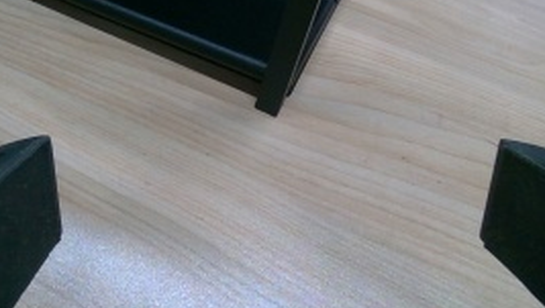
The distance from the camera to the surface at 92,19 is 21.7cm.
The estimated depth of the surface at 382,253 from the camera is 17.0cm.
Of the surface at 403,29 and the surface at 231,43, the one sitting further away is the surface at 403,29.
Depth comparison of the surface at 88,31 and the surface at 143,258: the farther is the surface at 88,31.
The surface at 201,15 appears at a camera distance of 22.9cm.
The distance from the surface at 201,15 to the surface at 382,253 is 14.7cm.
